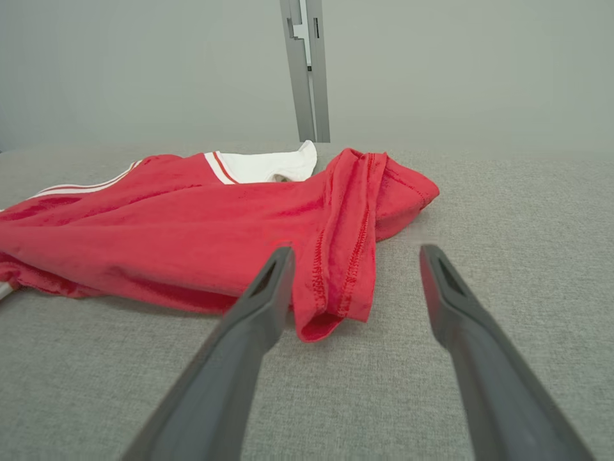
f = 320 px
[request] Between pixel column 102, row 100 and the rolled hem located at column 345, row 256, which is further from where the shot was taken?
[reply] Farther: pixel column 102, row 100
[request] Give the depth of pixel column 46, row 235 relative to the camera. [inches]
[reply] About 9.1 in.
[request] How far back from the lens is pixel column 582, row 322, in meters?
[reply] That's 0.173 m.
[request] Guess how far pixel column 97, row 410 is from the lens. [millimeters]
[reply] Somewhere near 180 mm.
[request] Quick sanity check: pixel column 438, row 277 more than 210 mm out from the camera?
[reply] no
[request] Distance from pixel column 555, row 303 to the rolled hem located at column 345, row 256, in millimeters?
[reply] I'd say 141 mm.
